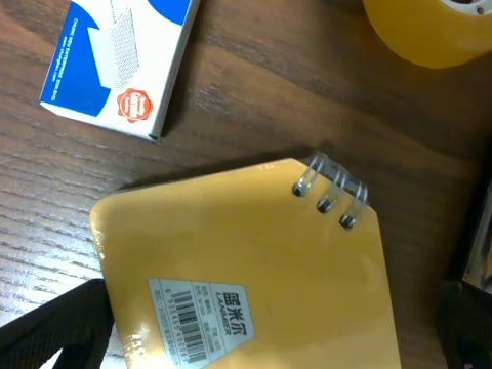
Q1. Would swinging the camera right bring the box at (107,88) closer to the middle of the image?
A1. no

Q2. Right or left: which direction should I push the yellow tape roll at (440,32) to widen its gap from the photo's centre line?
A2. right

